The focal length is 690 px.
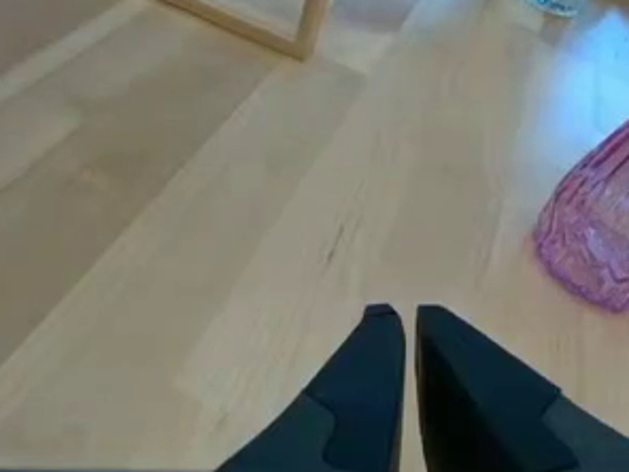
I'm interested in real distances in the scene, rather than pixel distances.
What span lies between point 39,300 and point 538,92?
1.129 ft

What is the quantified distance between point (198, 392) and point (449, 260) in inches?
5.21

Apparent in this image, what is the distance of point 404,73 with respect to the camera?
0.415m

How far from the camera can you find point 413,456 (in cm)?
22.8

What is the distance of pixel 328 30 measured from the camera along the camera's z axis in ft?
1.392

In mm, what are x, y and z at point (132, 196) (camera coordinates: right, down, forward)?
(-72, -16, 277)

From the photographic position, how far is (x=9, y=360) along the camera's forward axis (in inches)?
8.43

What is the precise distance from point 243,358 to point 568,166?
24.4 centimetres

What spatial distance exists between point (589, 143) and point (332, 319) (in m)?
0.246

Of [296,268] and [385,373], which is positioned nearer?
[385,373]

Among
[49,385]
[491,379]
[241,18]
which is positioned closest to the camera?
[491,379]

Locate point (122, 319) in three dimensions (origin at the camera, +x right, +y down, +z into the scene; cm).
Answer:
(-6.4, 2.8, 23.5)

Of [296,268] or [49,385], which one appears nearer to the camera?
[49,385]

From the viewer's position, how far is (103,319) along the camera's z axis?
0.233m

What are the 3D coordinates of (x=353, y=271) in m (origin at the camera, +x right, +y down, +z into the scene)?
(0.016, 0.014, 0.283)

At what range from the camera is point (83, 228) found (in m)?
0.259

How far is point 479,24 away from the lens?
498mm

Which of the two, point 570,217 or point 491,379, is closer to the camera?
point 491,379

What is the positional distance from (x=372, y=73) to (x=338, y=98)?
0.138ft

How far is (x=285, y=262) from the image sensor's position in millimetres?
276

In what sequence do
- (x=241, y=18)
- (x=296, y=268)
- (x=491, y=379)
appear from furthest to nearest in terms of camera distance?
(x=241, y=18)
(x=296, y=268)
(x=491, y=379)

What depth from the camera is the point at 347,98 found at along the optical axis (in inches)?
14.83

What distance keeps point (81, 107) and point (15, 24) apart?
0.069m
